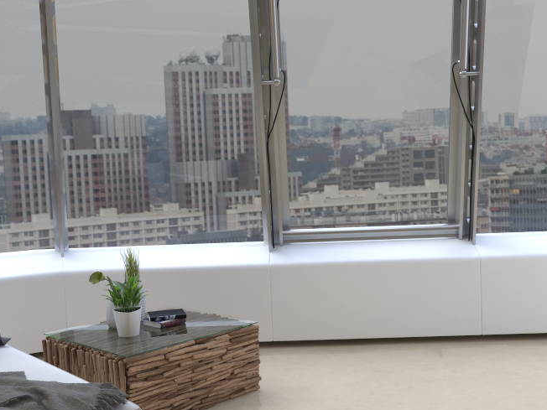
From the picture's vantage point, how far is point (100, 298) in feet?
18.3

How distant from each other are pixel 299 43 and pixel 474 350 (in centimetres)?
254

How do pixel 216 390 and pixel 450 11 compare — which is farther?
pixel 450 11

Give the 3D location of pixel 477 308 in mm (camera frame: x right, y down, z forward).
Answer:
(1498, 756, 5426)

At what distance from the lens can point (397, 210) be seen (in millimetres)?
5864

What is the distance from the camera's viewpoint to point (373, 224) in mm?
5913

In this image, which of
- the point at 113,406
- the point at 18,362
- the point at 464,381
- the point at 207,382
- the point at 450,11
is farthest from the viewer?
the point at 450,11

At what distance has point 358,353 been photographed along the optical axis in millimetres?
5291

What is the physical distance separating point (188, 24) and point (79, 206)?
170cm

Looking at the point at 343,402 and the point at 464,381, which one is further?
the point at 464,381

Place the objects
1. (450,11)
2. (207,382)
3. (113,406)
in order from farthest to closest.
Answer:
(450,11) > (207,382) > (113,406)

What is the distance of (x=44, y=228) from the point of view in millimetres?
5975

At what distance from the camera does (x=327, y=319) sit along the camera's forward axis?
5491mm

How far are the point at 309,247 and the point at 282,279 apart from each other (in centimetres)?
38

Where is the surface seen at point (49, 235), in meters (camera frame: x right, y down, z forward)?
(-1.80, 0.24, 6.01)

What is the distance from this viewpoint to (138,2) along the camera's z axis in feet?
17.7

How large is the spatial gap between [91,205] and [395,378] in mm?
2789

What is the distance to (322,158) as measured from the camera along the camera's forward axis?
5.74m

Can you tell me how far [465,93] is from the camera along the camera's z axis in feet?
17.4

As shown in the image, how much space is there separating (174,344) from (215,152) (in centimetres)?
203

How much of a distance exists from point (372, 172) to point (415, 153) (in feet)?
1.17

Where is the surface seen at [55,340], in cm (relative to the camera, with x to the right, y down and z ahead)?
(-129, 80, 442)
